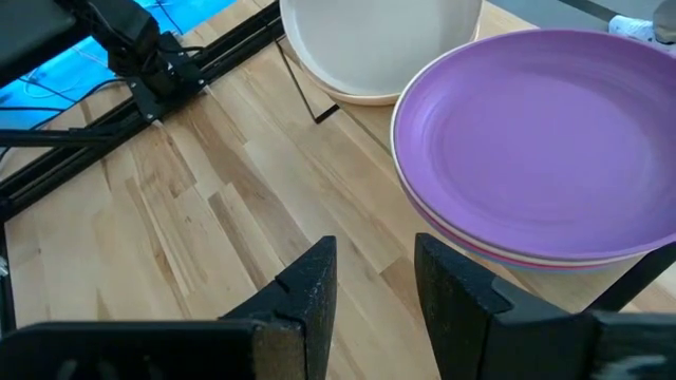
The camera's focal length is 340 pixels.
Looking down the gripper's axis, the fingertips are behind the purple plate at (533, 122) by 0.16 metres.
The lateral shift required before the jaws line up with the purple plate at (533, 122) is 0.13 metres right.
